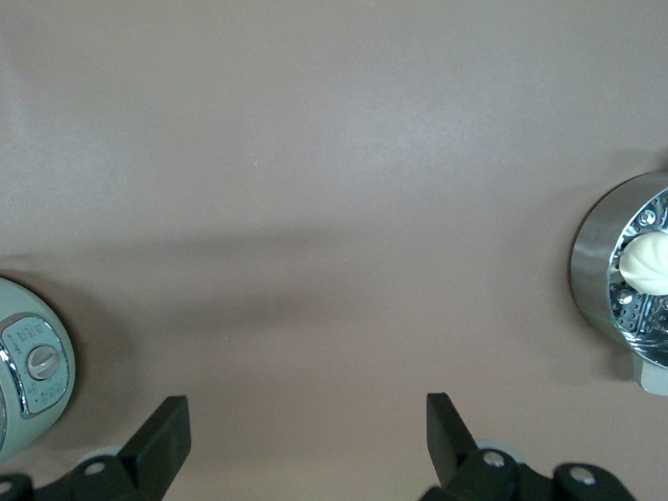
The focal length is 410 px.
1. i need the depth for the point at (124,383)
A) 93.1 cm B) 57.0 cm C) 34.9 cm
B)
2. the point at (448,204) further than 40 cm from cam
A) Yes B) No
A)
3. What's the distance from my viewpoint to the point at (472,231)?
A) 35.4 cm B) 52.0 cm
B)
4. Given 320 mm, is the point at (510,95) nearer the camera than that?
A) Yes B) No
B)
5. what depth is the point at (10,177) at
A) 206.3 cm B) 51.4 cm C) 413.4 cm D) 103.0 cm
B)
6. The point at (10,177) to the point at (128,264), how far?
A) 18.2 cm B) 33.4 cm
A)
